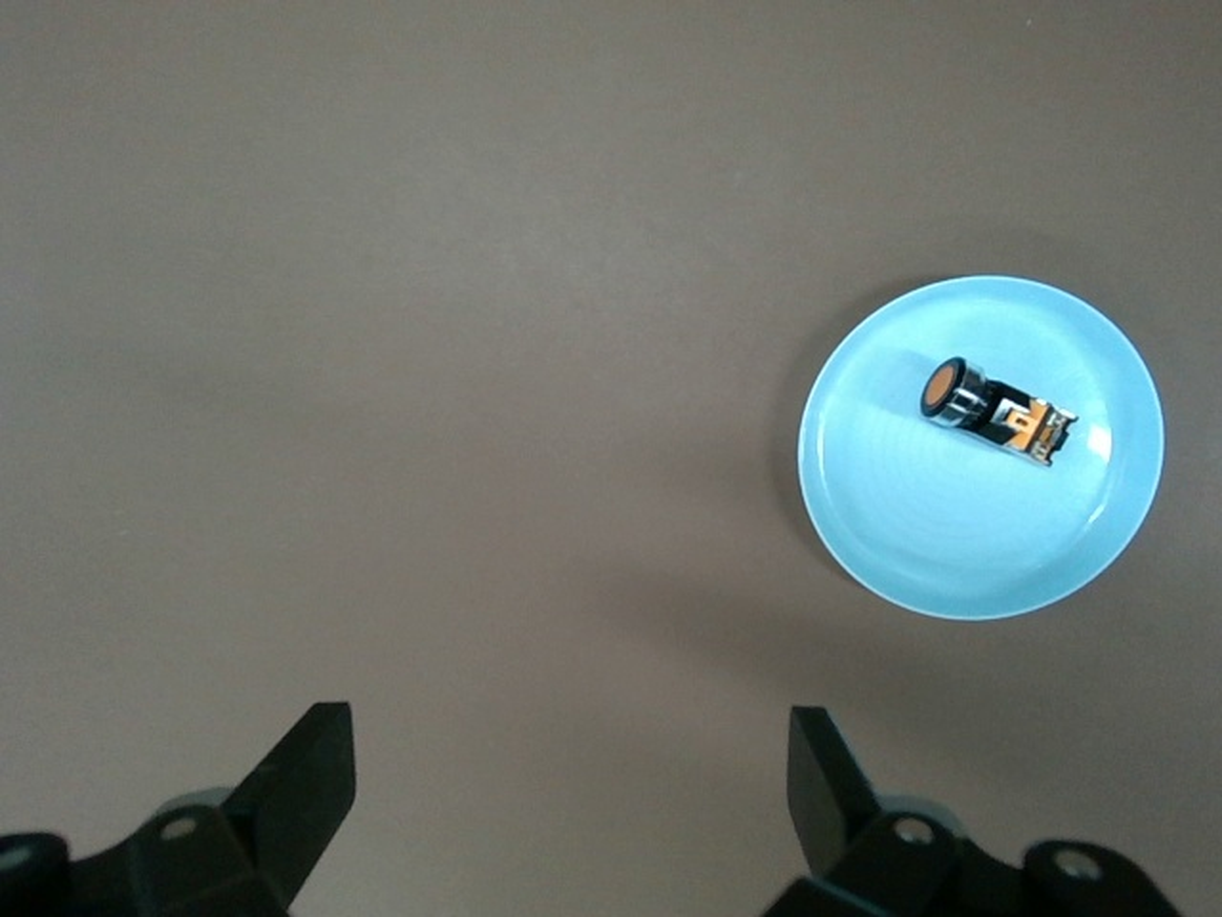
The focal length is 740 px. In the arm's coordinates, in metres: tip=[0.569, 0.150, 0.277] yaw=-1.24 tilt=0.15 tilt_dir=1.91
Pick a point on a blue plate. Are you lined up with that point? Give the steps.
Blue plate: at (944, 520)
Going straight down, the gripper lands at: (669, 527)
Offset right in the picture ≈ 0.156 m
Offset up in the picture ≈ 0.006 m
Picture right, in the arm's axes = (cos(yaw), sin(yaw)) = (cos(-1.24), sin(-1.24)) = (0.325, -0.946)
Picture up, in the arm's axes = (-sin(yaw), cos(yaw)) = (0.946, 0.325)
Move = offset right · picture right + offset up · picture up = 0.156 · (0.325, -0.946) + 0.006 · (0.946, 0.325) = (0.056, -0.146) m
New position = tip + move = (0.569, 0.150) + (0.056, -0.146) = (0.625, 0.004) m
Distance to move = √(0.056² + (-0.146)²) = 0.156 m
Lined up (within 0.02 m)? 0.156 ≥ 0.02, so no
